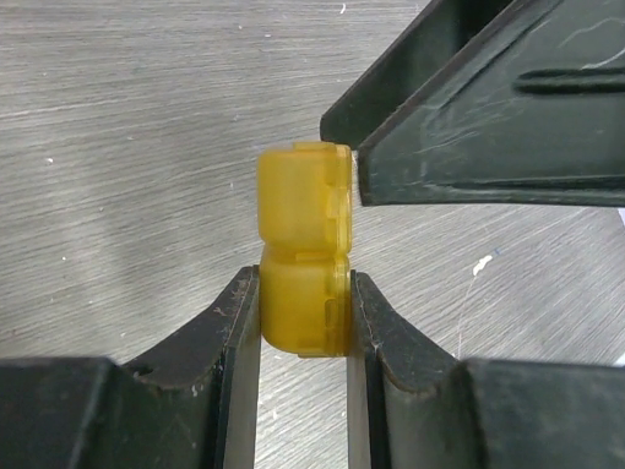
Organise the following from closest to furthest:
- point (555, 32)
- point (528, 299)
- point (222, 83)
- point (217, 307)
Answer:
1. point (555, 32)
2. point (217, 307)
3. point (222, 83)
4. point (528, 299)

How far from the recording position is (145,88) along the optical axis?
0.941 feet

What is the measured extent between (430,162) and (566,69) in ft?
0.100

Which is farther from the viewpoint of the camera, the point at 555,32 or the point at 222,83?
the point at 222,83

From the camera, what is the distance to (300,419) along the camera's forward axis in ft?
0.954

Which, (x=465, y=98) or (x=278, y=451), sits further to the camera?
(x=278, y=451)

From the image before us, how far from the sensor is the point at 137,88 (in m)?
0.284

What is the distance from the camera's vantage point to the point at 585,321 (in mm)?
482

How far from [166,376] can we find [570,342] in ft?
1.571

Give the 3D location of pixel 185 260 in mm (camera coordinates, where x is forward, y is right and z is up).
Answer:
(276, -73, -15)

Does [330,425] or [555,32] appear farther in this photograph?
[330,425]

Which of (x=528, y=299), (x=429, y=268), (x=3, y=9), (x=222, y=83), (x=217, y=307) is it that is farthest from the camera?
(x=528, y=299)

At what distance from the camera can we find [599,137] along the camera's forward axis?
9.5cm

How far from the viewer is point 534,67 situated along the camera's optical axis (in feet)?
0.296

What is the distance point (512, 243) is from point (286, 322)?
0.377 meters

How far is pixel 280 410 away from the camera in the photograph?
0.935 ft

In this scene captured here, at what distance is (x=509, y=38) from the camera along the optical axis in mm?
88

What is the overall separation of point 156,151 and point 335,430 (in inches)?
8.00

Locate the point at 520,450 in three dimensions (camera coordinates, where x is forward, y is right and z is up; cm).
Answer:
(3.3, 1.4, -1.5)

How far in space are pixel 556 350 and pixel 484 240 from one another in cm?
12.8

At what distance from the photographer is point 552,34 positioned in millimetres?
88

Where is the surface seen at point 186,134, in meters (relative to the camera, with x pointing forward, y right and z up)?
(0.294, -0.077, 0.062)

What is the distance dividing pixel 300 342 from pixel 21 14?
0.831ft
